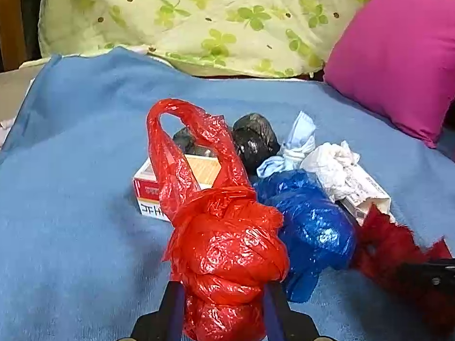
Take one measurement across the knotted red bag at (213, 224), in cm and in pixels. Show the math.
Actual size ~ 5.3 cm
Endpoints: (172, 231), (282, 215)
Apparent size = sqrt((282 - 172)**2 + (231 - 215)**2) = 111 px
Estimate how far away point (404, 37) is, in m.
0.424
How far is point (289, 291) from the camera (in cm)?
20.7
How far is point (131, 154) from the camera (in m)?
0.366
